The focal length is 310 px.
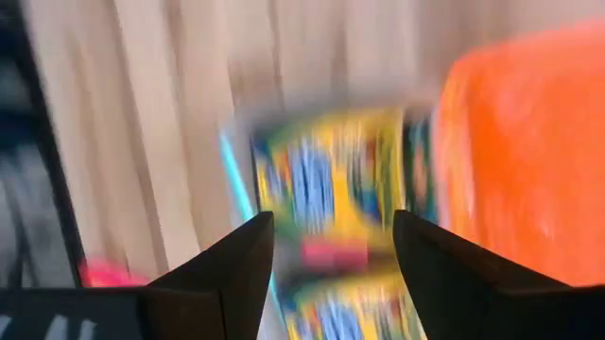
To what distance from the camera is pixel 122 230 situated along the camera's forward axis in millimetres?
273

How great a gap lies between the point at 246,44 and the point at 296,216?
0.131 m

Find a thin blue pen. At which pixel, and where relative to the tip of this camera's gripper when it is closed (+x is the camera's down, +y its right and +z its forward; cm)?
(237,175), offset (-1.5, -6.5, 12.8)

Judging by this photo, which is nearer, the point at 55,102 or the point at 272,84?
the point at 272,84

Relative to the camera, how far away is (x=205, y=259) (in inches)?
2.68

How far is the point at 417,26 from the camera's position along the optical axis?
189mm

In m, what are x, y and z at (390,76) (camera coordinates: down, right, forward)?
(-0.060, 0.054, 0.198)

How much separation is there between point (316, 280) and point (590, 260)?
175 millimetres

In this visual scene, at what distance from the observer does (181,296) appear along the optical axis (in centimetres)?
4.4

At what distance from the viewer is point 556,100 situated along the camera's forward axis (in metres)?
0.176

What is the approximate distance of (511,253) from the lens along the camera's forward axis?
0.195 metres

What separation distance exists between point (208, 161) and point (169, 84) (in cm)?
6.7

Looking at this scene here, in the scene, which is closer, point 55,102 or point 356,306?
point 356,306

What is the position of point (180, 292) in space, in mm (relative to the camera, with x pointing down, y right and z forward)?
(17, -18, 43)

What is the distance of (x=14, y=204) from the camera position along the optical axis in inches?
11.87

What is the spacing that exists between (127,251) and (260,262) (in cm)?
24.9

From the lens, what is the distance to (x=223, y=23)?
221 millimetres

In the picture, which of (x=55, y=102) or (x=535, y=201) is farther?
(x=55, y=102)
